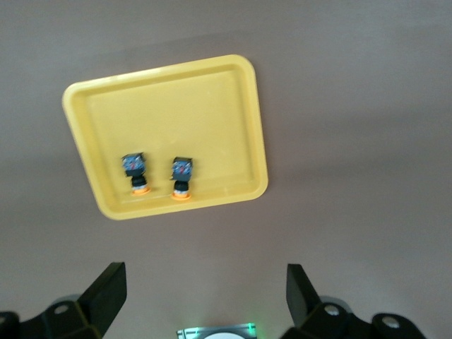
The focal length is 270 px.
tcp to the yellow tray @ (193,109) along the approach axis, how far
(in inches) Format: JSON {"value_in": 14}
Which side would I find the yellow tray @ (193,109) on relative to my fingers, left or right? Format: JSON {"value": "left"}
